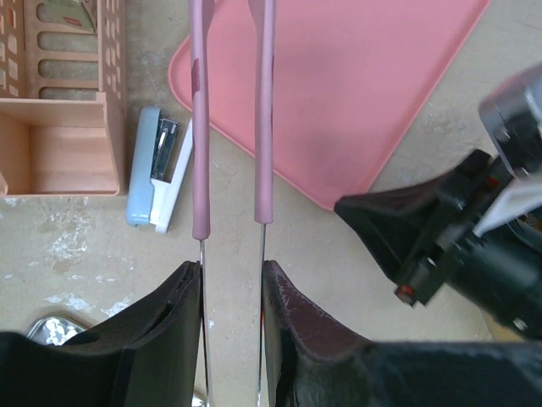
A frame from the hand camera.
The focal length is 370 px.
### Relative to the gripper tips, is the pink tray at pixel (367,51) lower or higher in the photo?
higher

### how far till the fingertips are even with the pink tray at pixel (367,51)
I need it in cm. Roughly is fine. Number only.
28

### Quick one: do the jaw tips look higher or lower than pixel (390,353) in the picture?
higher

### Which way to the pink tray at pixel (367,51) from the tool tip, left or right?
right

